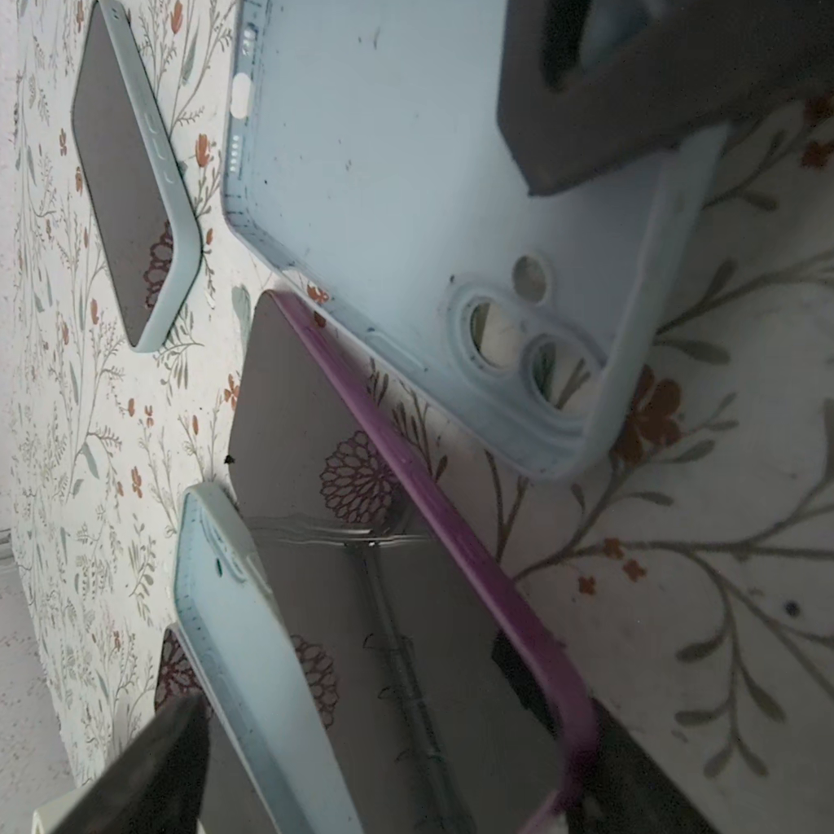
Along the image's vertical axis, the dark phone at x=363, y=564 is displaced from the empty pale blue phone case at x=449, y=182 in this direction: down.
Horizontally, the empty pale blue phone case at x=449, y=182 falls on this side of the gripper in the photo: right
